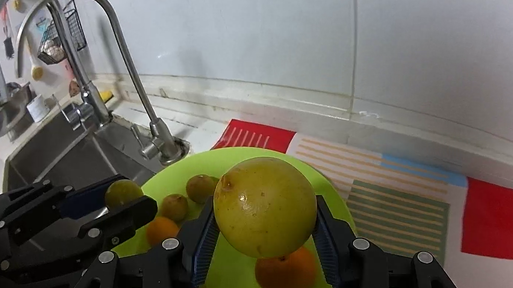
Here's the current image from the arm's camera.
Tell me: the big yellow-green round fruit or the tangerine, which is nearer the camera?
The big yellow-green round fruit
Work out how far the tangerine at (285, 272) is from the big yellow-green round fruit at (265, 206). [inches]
2.7 inches
Width across the big yellow-green round fruit, please. [inches]
1.8 inches
